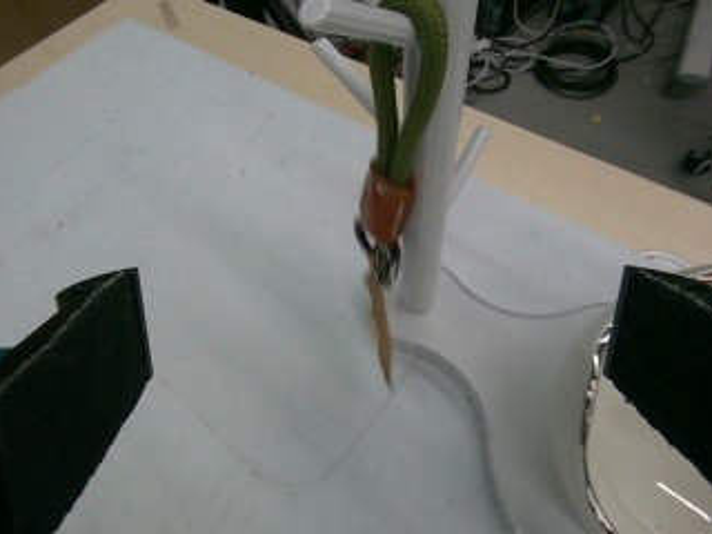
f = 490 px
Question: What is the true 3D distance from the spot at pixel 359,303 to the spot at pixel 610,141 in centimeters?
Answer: 113 centimetres

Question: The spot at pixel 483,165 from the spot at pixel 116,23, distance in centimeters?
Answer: 42 centimetres

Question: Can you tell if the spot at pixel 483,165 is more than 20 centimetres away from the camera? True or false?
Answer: true

